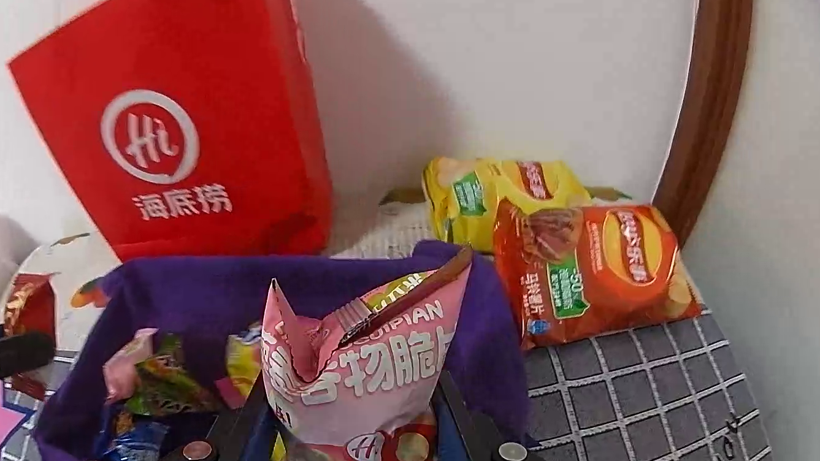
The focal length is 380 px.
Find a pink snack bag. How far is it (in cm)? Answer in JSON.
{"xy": [349, 381], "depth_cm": 8.7}
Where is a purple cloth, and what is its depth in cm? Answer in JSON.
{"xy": [206, 298], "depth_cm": 31.9}
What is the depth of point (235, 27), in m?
0.184
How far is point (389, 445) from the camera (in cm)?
9.6
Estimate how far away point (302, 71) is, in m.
0.270
